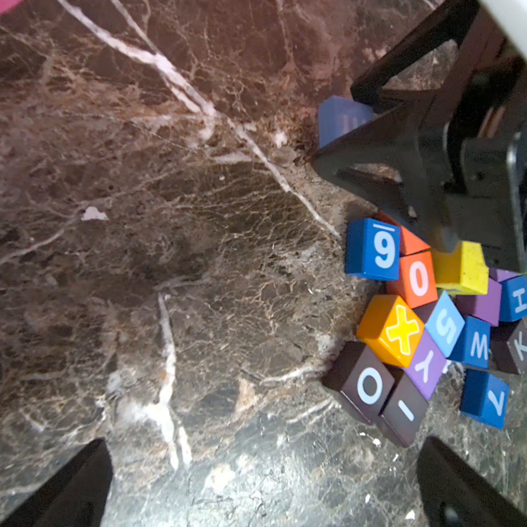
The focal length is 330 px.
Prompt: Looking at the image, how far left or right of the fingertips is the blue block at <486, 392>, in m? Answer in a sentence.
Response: The side offset from the fingertips to the blue block at <486, 392> works out to 0.156 metres to the right.

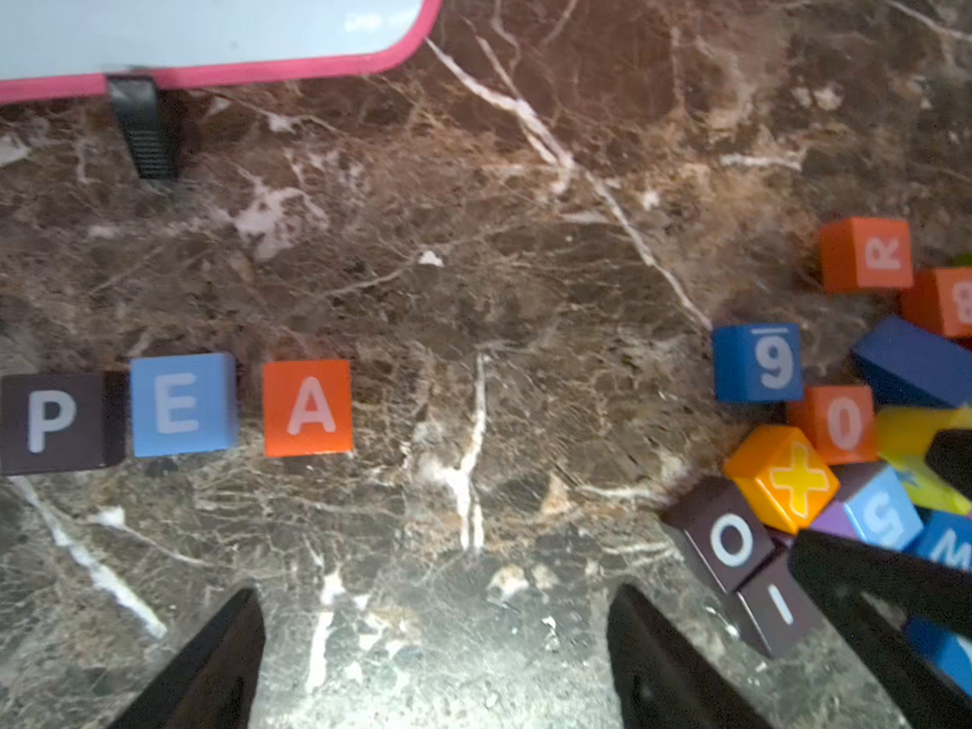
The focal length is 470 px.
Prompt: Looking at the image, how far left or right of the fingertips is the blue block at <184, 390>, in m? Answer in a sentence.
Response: The side offset from the fingertips to the blue block at <184, 390> works out to 0.081 metres to the left.

